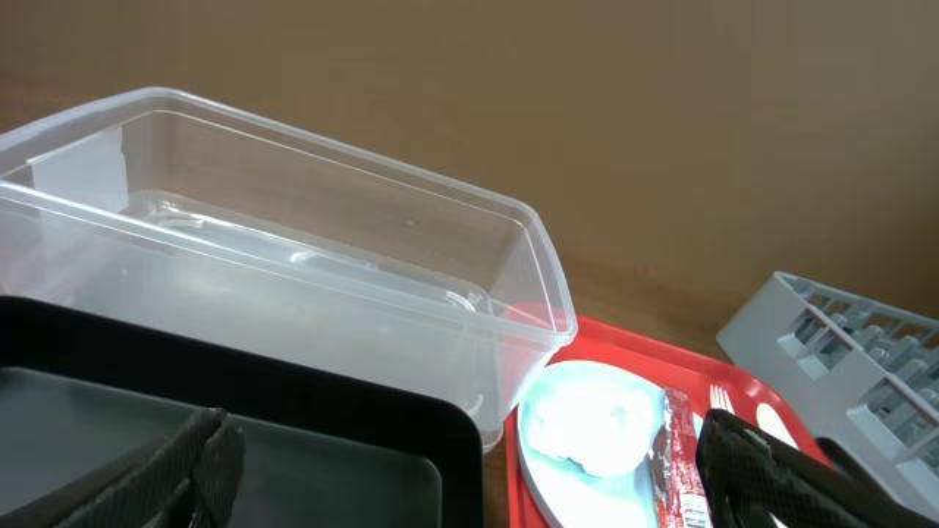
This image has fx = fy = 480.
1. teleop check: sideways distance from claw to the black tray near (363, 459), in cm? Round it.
Left: 6 cm.
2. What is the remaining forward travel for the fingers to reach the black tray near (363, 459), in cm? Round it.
12 cm.
